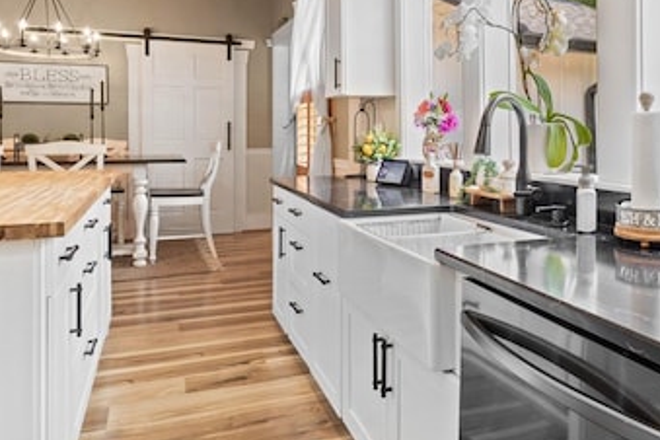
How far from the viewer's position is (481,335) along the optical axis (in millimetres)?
1229

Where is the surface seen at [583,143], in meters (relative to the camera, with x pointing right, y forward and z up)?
(0.88, 1.94, 0.27)

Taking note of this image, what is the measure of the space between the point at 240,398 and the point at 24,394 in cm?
124

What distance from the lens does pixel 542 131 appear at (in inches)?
80.9

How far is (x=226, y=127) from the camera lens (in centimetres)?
702

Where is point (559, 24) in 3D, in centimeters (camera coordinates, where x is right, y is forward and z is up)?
(80, 190, 68)

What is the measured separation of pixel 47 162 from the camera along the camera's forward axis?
17.2 ft

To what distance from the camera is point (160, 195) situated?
5.51m

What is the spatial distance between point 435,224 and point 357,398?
2.24ft

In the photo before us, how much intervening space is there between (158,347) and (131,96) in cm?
410

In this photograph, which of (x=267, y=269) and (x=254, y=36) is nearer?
(x=267, y=269)

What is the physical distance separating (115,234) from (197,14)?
8.57 feet

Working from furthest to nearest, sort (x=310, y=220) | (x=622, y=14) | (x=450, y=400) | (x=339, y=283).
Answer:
1. (x=310, y=220)
2. (x=339, y=283)
3. (x=622, y=14)
4. (x=450, y=400)

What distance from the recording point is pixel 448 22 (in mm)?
2339

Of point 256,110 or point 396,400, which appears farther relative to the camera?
point 256,110

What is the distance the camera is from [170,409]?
2.67 m

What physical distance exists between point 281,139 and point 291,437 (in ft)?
16.7

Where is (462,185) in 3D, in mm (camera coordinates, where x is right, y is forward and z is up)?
(560, 2405, 145)

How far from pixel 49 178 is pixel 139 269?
216 cm

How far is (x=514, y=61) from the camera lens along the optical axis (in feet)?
8.16

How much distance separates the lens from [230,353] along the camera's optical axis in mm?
3273

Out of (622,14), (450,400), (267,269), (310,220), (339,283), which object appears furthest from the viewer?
(267,269)
